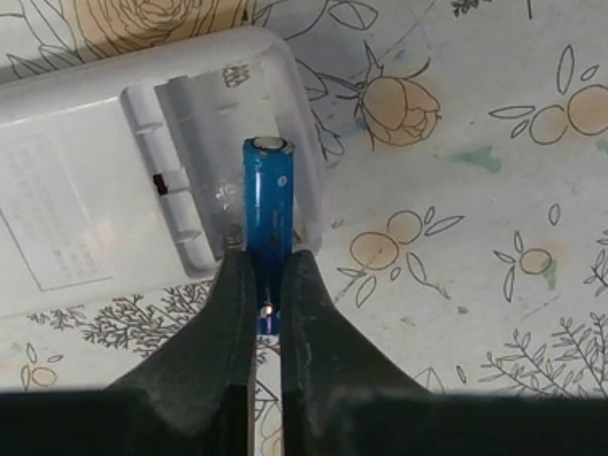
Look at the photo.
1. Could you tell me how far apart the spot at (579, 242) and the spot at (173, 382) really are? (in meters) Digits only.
0.133
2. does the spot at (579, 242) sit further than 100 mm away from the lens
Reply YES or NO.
YES
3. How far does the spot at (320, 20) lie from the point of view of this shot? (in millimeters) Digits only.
145
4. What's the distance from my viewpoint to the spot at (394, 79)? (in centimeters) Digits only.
15.3
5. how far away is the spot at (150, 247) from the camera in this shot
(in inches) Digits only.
6.1
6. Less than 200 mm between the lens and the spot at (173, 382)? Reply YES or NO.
YES
